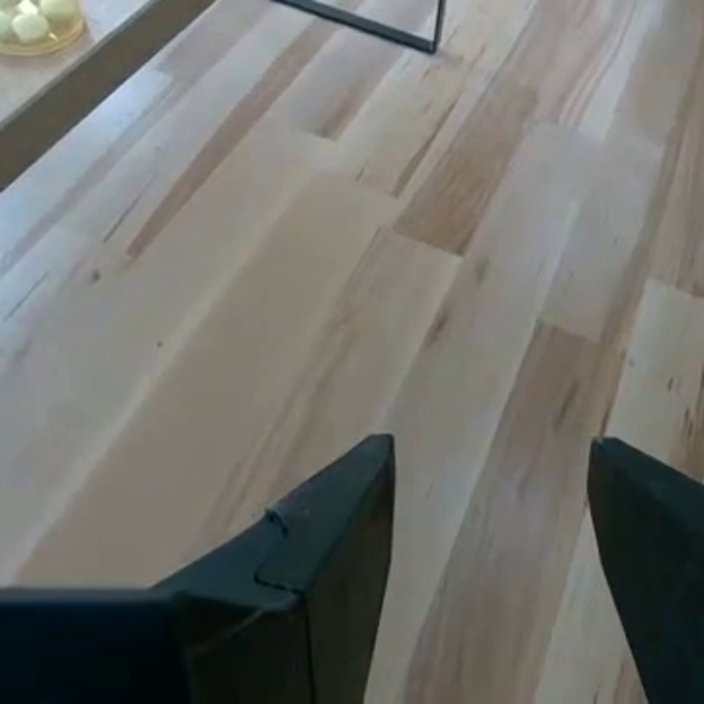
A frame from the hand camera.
How far left or right, up or down, and forward or back must the fingertips move to reach the bottle seen at (26,28)? Give it in cm.
Travel 10.0 cm to the left, 7.6 cm up and 5.2 cm forward.

